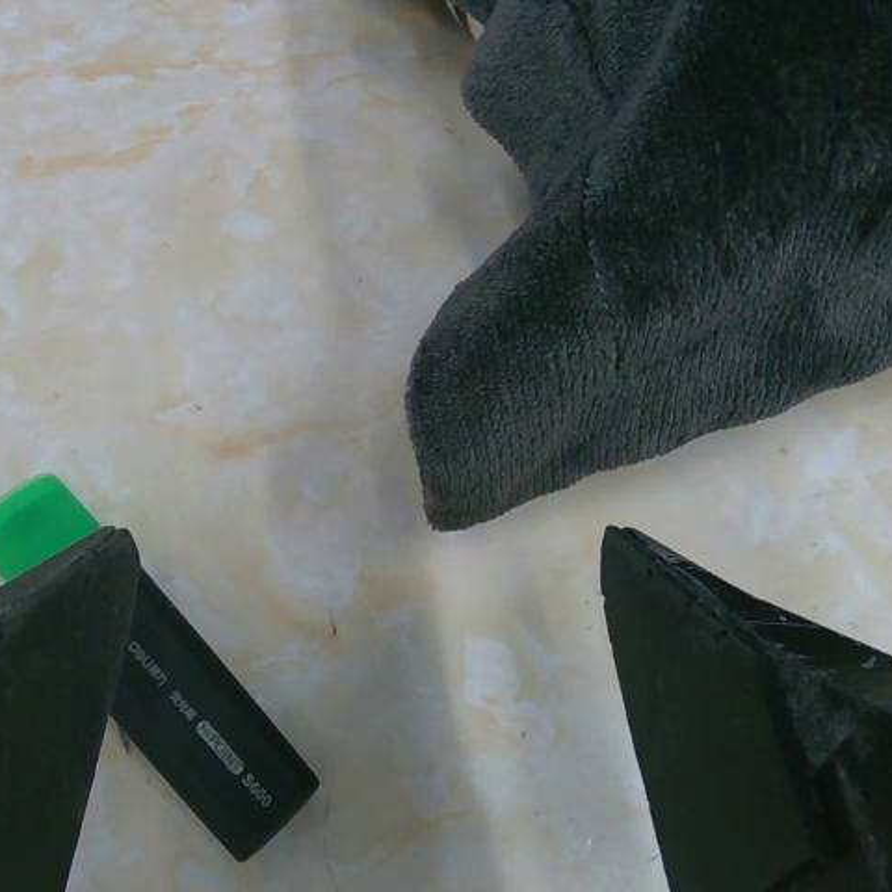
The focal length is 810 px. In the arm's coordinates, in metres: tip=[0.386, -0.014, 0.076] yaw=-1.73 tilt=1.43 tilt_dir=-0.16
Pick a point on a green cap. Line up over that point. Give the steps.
Green cap: pixel (38, 519)
Spot straight below the gripper: (375, 653)
Offset right in the picture ≈ -0.084 m
Offset up in the picture ≈ 0.028 m
Picture right, in the arm's axes = (cos(yaw), sin(yaw)) = (cos(-1.73), sin(-1.73)) = (-0.159, -0.987)
Picture up, in the arm's axes = (-sin(yaw), cos(yaw)) = (0.987, -0.159)
Move = offset right × picture right + offset up × picture up = -0.084 × (-0.159, -0.987) + 0.028 × (0.987, -0.159) = (0.041, 0.078) m
Goal = tip + move = (0.386, -0.014) + (0.041, 0.078) = (0.427, 0.064) m
Distance to move = √(0.041² + 0.078²) = 0.088 m
Lined up to begin with (within 0.02 m)? 0.088 ≥ 0.02, so no
